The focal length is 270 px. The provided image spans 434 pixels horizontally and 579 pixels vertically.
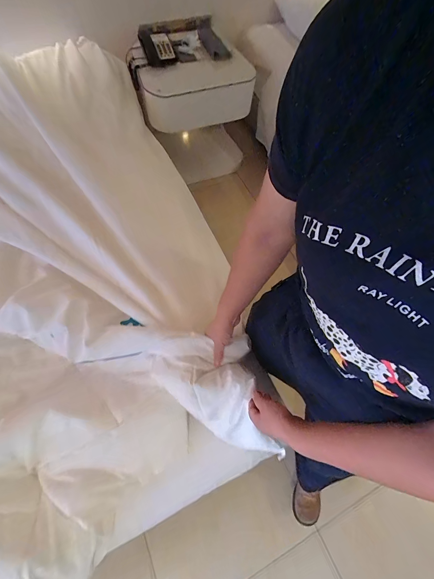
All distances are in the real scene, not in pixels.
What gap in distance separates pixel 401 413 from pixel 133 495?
0.579 meters

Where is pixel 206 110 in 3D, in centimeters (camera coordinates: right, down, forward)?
(-4.8, -84.0, 125.9)

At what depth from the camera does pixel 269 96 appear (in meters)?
1.398

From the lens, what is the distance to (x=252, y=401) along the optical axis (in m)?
0.566

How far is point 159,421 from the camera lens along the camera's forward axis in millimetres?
640

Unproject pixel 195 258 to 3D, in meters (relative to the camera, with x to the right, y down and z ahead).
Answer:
(-0.080, -0.113, 0.990)

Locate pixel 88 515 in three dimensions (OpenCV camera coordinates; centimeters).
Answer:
(-26.8, 47.2, 56.1)

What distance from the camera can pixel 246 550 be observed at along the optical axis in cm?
97.5

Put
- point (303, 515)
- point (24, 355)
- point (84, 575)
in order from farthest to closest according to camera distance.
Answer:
point (303, 515), point (24, 355), point (84, 575)

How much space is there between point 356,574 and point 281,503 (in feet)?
1.222

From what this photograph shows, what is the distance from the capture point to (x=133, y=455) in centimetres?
61.4

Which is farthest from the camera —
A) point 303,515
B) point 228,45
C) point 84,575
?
point 228,45

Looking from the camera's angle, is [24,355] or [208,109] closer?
[24,355]

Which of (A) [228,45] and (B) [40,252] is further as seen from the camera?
(A) [228,45]

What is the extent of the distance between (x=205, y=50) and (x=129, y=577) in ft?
6.940

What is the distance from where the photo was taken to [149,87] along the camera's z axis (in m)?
1.121

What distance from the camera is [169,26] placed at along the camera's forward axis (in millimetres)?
1214

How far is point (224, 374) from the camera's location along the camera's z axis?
0.603 m

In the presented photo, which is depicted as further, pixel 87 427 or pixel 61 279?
pixel 61 279

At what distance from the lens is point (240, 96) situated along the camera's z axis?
125.5 centimetres

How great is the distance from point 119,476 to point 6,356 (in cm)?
41.5

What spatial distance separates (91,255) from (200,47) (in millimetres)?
1110

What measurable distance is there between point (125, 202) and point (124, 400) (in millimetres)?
718
